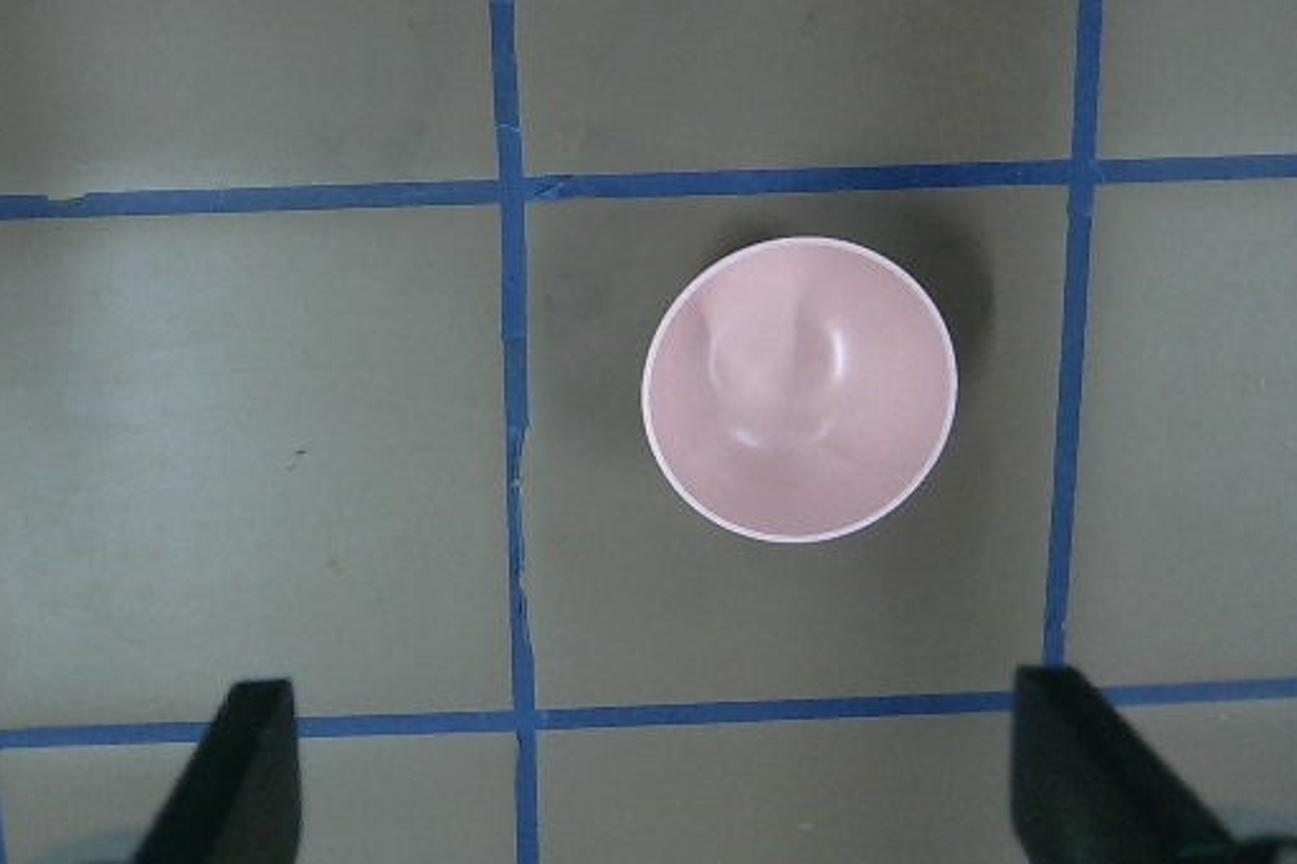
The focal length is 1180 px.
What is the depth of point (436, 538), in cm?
50.8
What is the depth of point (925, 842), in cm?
54.1
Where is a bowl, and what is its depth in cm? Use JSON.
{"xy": [799, 388], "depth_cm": 49.4}
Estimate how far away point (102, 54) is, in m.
0.467
